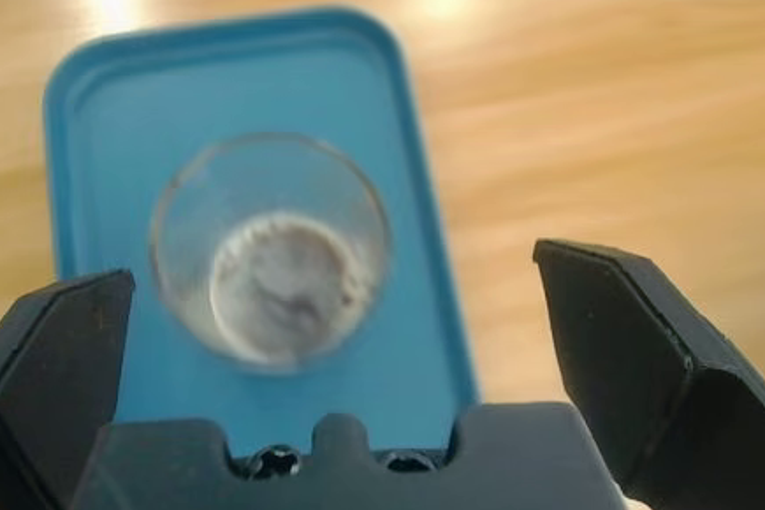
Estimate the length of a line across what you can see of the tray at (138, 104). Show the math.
Physical size ≈ 17.0 cm
Edge pixels: (59, 271), (437, 218)
Apparent size = √((437 − 59)² + (271 − 218)²) = 382 px
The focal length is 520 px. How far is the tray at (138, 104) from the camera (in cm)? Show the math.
Depth = focal length × physical size ÷ apparent size = 520 × 17.0 ÷ 382 = 23.1 cm
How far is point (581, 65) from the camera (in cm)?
25.6
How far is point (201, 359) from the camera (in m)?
0.23
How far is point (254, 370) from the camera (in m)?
0.23
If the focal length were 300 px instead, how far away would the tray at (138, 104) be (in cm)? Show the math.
Depth = focal length × physical size ÷ apparent size = 300 × 17.0 ÷ 382 = 13.4 cm
